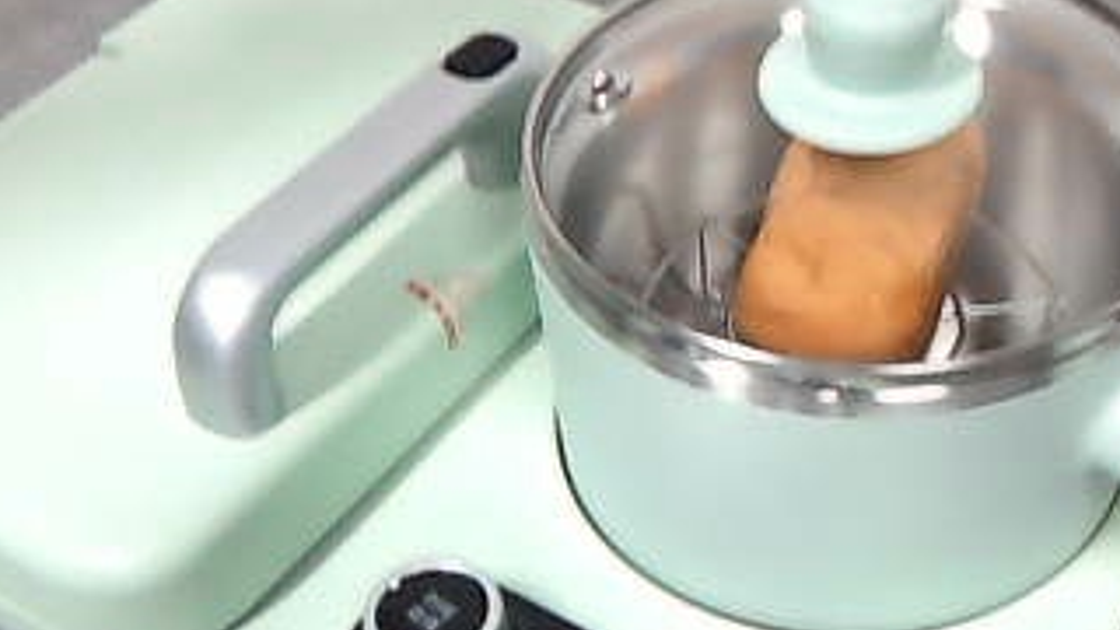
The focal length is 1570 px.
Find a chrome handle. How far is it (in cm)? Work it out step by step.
Position in the image: (456, 106)
Endpoints: (183, 397), (526, 43)
Span in the image = sqrt((526 - 183)**2 + (397 - 43)**2) = 493 px
True span ~ 13.1 cm
Distance from the camera = focal length * true span / span in the image = 1570 * 13.1 / 493 = 41.7 cm
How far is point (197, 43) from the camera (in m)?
0.488
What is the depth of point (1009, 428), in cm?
33.2
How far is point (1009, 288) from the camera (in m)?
0.407
